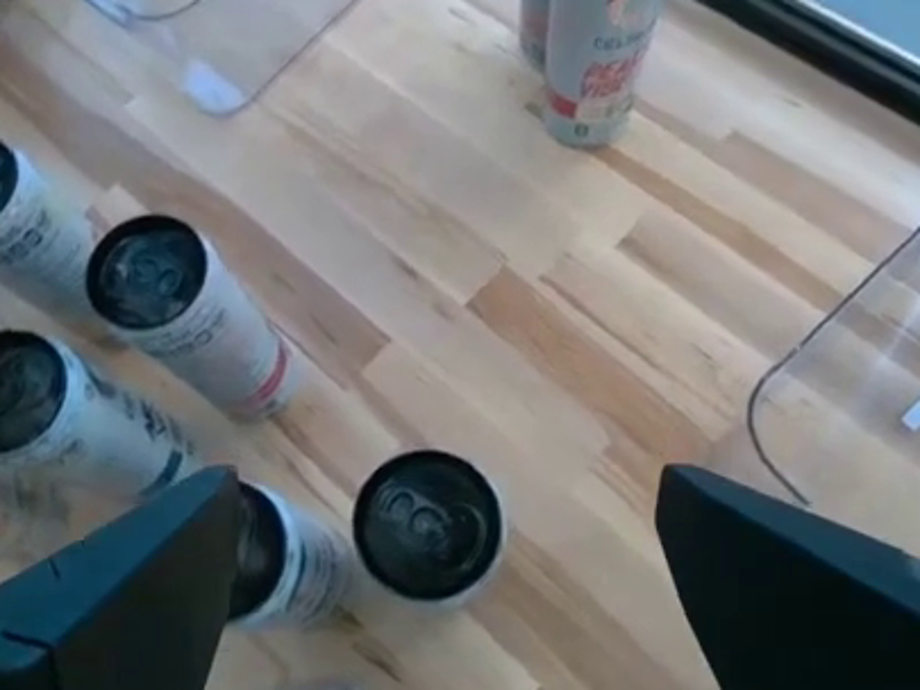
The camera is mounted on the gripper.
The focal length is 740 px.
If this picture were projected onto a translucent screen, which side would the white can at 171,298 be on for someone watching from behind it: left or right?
right

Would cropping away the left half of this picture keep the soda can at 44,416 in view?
no

